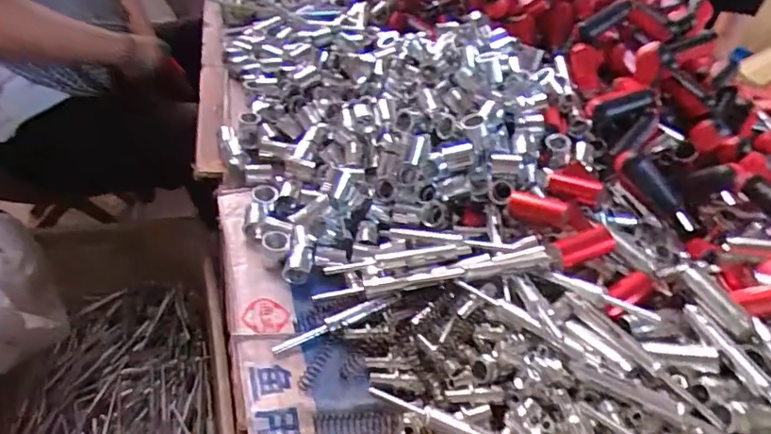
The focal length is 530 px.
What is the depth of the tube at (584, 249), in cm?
54.2
